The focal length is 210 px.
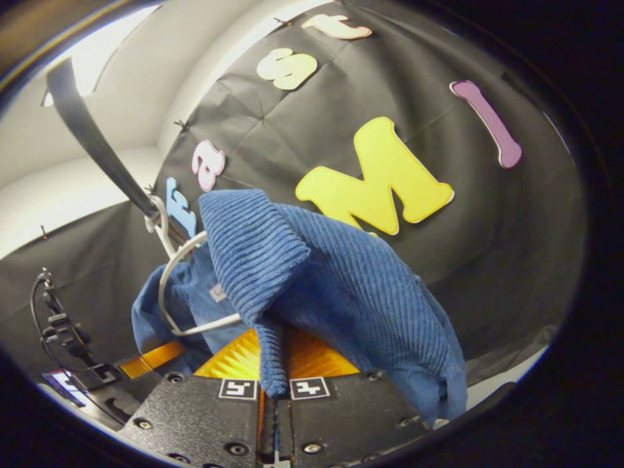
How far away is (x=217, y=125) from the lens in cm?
70.2

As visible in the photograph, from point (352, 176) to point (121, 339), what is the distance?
1.474 metres

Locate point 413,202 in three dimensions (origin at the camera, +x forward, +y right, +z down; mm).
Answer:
(453, 243, -84)

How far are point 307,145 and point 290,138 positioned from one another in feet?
0.232

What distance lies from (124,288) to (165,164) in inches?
33.85

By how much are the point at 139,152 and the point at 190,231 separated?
1663 millimetres

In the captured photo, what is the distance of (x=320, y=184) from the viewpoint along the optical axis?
54.6 cm

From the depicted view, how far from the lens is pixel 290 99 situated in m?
0.545

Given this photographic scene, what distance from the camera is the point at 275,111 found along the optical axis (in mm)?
580

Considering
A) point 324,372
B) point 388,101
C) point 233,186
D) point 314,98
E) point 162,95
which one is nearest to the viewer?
point 324,372

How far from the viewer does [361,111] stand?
461 mm

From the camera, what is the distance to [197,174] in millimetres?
802

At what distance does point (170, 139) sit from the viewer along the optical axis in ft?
4.731

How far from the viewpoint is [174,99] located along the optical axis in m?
1.302

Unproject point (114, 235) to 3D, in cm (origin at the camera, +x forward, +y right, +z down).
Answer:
(84.1, -117.1, 0.2)

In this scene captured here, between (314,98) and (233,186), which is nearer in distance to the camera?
(314,98)

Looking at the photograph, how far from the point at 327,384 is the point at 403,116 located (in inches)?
22.64

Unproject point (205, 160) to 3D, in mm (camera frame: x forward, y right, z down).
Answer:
(762, -441, -367)

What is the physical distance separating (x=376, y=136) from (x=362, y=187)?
0.512 ft

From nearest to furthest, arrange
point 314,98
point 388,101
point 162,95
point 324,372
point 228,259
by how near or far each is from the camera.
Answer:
point 324,372 → point 228,259 → point 388,101 → point 314,98 → point 162,95

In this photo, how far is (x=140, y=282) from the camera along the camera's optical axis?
0.870 m

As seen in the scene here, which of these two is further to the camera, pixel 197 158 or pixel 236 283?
pixel 197 158

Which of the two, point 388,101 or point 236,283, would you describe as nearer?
point 236,283
